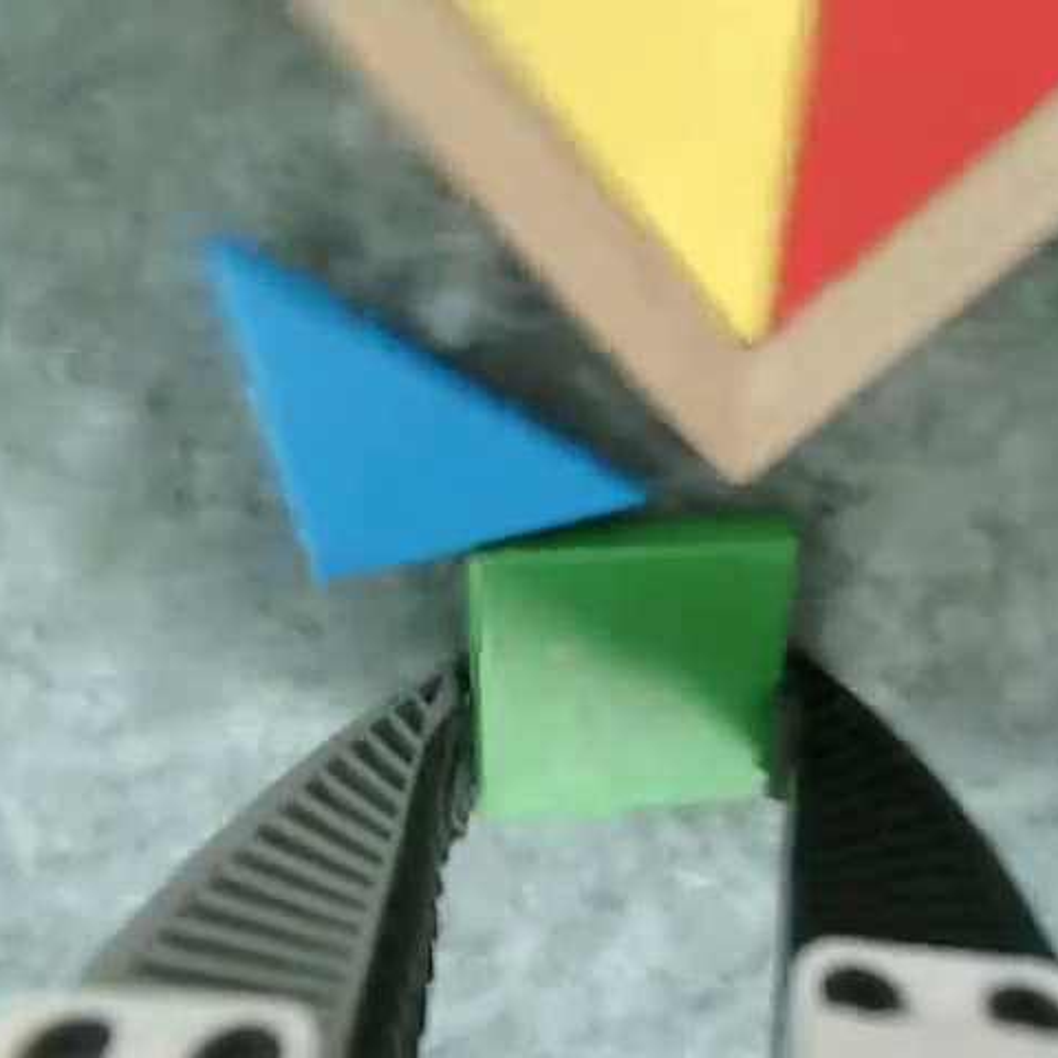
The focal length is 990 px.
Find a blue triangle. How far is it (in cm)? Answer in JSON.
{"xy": [391, 450], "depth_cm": 9.8}
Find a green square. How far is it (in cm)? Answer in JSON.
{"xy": [622, 662], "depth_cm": 10.6}
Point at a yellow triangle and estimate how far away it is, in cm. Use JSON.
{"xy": [677, 111], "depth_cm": 8.5}
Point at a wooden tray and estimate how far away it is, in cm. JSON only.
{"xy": [569, 243], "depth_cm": 9.0}
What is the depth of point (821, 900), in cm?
8.4
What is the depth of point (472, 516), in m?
0.102
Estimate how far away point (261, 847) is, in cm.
8.9
